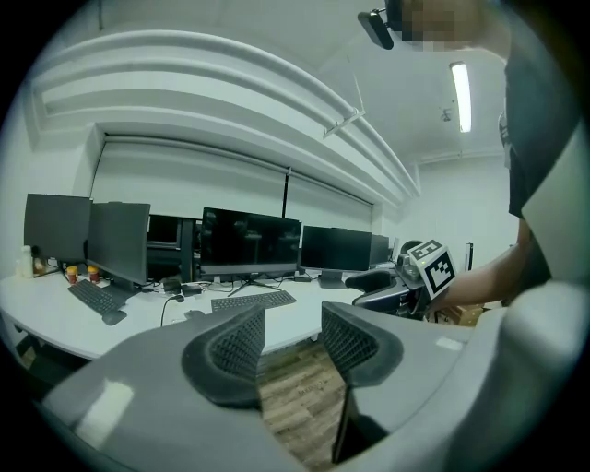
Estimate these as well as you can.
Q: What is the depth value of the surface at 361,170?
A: 1.594 m, roughly.
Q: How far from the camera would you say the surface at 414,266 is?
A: About 0.201 m from the camera.
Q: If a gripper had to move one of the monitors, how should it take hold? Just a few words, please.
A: By the stand, not the screen.
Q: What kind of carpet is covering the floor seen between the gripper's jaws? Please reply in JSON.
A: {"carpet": null, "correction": "The floor between the jaws isn't carpeted; it has a wood-plank look."}
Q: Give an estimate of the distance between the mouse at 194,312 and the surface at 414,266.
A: Estimated: 0.693 m.
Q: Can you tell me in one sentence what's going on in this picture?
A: A fisheye view past a gripper's dark, textured jaws shows an office with computer equipment on a white desk, while a person on the right reaches toward a device bearing a black-and-white square marker.
